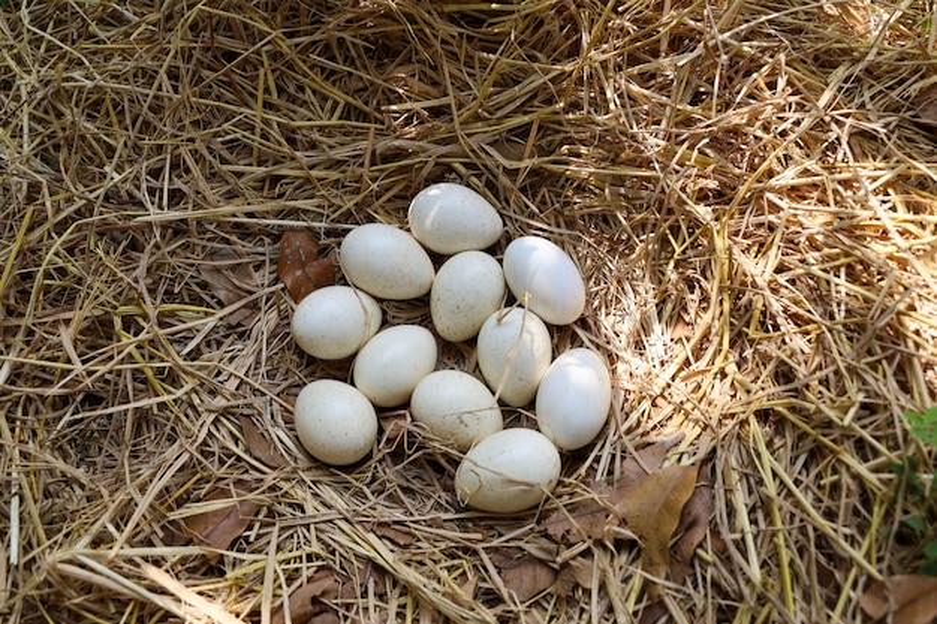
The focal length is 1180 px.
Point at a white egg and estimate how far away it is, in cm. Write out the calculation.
Position in the image: (508, 472)
Edges: (455, 490), (559, 454)
Size in the image = sqrt((559 - 455)^2 + (490 - 454)^2) = 110 px
Real size: about 6.3 cm
Distance = focal length * real size / size in the image = 1180 * 6.3 / 110 = 67.6 cm
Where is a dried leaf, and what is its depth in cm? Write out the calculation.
Position in the image: (657, 514)
Edges: (648, 596), (668, 467)
Size in the image = sqrt((668 - 648)^2 + (596 - 467)^2) = 131 px
Real size: about 7.2 cm
Distance = focal length * real size / size in the image = 1180 * 7.2 / 131 = 64.9 cm
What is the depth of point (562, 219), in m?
0.786
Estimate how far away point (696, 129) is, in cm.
74.9
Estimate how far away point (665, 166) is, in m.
0.753
